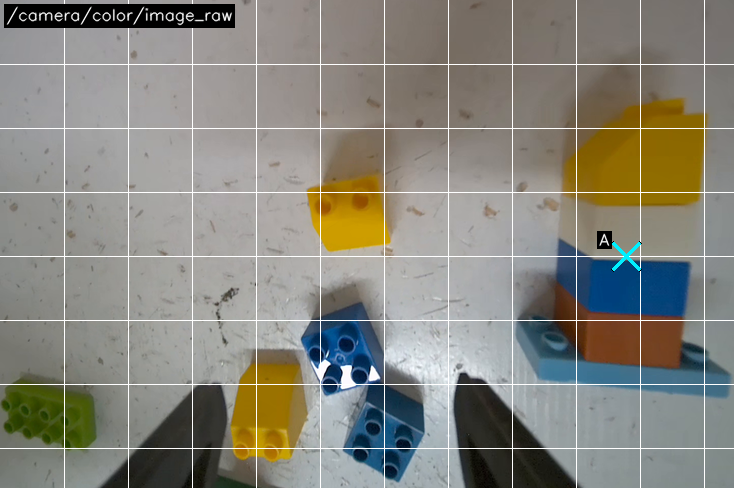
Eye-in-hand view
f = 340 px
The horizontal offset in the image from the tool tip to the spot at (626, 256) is 10.8 centimetres right.
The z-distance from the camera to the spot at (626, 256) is 12.7 centimetres.
